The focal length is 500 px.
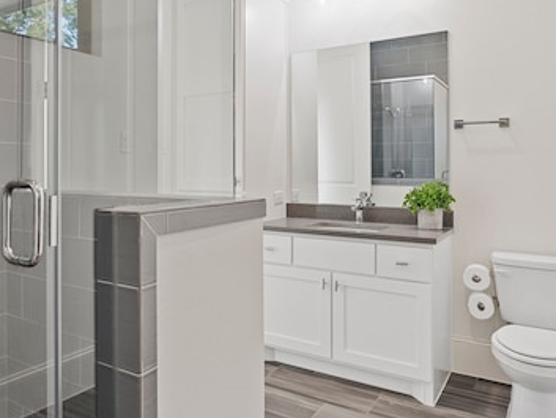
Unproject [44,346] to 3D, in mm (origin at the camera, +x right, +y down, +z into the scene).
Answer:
(-607, 356, 1249)

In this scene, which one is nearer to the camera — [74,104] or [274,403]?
[74,104]

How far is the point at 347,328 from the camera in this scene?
2.80m

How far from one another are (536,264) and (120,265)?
86.8 inches

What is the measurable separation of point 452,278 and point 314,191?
994 mm

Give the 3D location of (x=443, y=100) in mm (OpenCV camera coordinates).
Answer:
(948, -644, 3032)

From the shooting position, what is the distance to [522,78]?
2.83m

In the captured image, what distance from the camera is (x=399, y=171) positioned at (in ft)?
10.4

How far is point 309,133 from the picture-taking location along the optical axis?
3.45 meters

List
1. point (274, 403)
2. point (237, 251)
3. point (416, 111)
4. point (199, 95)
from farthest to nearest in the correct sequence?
point (416, 111) > point (274, 403) > point (199, 95) > point (237, 251)

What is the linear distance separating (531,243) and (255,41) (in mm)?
1942

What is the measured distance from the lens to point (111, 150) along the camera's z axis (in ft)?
4.96

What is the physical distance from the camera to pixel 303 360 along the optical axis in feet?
9.89

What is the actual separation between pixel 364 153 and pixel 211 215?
6.52 ft

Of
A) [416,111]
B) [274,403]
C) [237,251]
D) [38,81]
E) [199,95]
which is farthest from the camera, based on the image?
[416,111]

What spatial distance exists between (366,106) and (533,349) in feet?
5.35

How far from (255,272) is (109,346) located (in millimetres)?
600

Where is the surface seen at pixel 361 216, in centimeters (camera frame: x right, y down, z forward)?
(51, 4, 325)

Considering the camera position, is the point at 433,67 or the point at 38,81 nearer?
the point at 38,81

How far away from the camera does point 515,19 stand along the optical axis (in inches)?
111

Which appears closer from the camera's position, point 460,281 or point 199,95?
point 199,95

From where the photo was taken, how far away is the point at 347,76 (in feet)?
10.8

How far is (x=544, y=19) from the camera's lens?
276 cm
